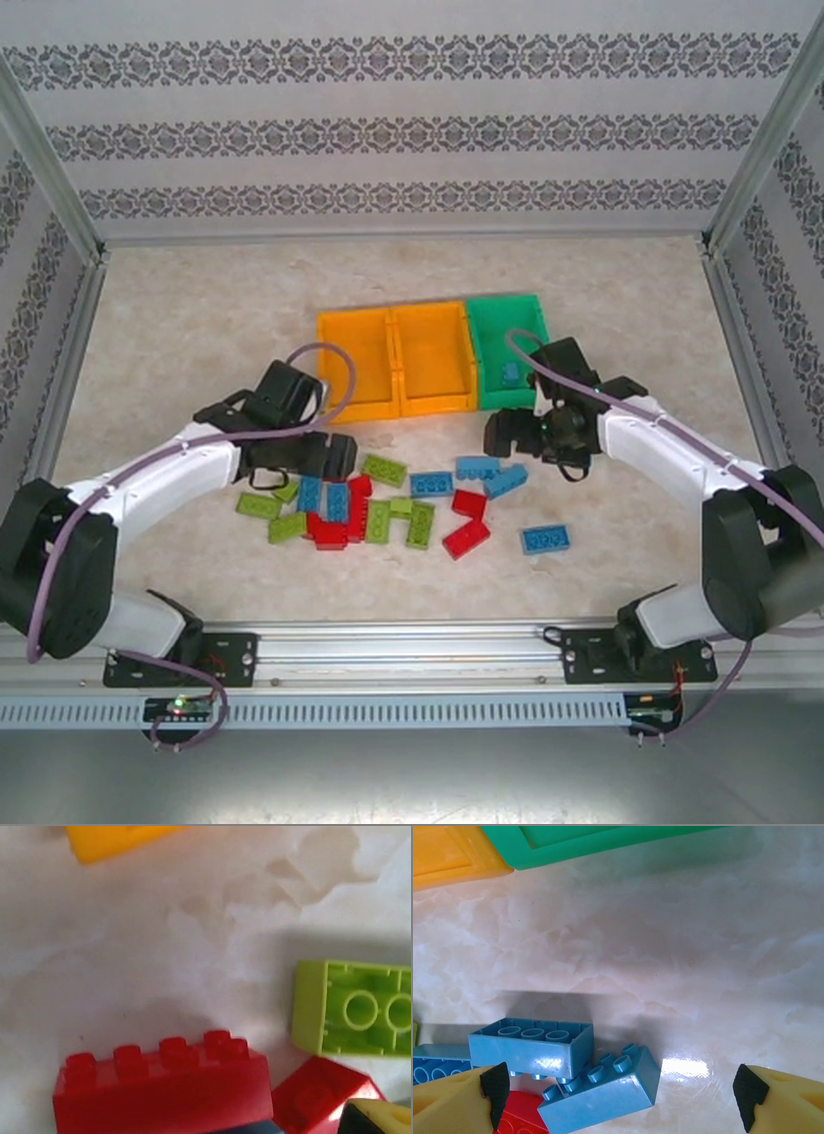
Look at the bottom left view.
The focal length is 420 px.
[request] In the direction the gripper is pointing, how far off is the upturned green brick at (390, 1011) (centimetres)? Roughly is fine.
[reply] 6 centimetres
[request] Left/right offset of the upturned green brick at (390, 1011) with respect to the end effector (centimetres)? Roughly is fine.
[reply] right by 8 centimetres
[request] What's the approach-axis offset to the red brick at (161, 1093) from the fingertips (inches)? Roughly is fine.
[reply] 1 inch
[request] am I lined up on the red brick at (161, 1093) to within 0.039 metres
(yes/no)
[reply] yes
